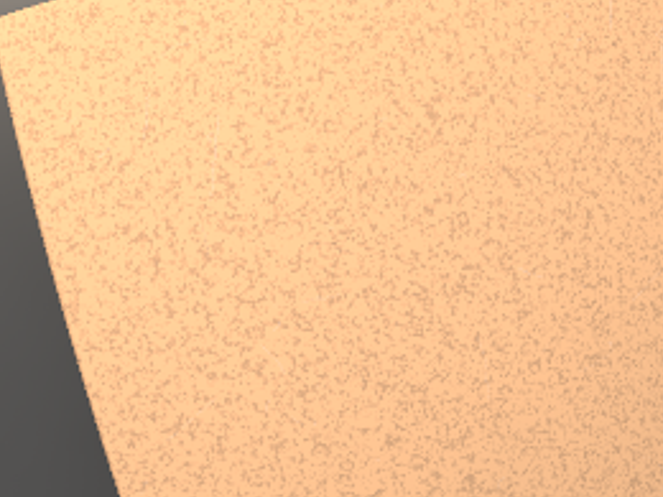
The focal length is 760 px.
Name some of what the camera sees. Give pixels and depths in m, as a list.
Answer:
- box [411,261]: 0.189 m

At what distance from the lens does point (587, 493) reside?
0.654ft

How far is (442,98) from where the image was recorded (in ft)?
0.618

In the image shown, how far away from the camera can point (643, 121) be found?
7.78 inches

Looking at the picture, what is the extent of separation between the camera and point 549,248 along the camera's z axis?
19.4 cm

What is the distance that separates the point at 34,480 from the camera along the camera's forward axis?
0.197 m
